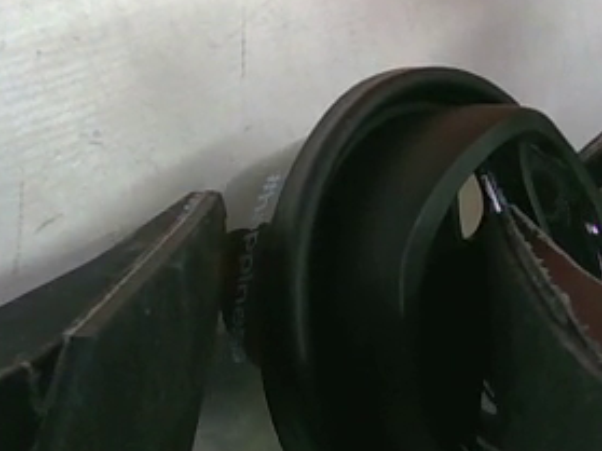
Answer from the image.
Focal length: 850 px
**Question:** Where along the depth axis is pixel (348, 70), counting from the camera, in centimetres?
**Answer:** 28.1 centimetres

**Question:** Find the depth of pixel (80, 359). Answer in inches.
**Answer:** 3.5 inches

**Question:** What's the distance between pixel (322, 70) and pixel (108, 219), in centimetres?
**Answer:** 9.2 centimetres

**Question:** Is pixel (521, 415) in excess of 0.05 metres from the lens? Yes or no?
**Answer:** Yes

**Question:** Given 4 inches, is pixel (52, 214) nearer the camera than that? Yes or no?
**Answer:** No

